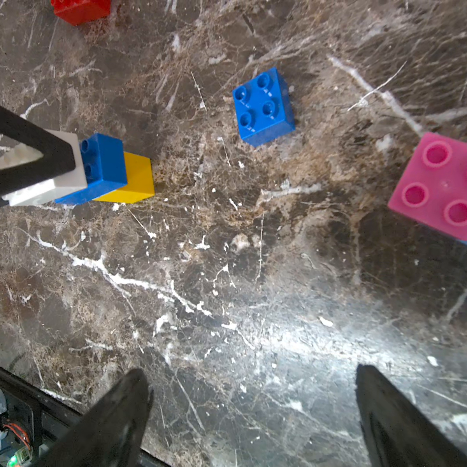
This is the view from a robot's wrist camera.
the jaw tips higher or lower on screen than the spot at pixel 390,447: higher
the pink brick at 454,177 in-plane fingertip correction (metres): 0.08 right; 0.06 up
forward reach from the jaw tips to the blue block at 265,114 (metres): 0.11
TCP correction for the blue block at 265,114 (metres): 0.01 right; 0.08 up
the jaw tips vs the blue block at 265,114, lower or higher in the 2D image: lower
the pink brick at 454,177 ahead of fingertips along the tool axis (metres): 0.04
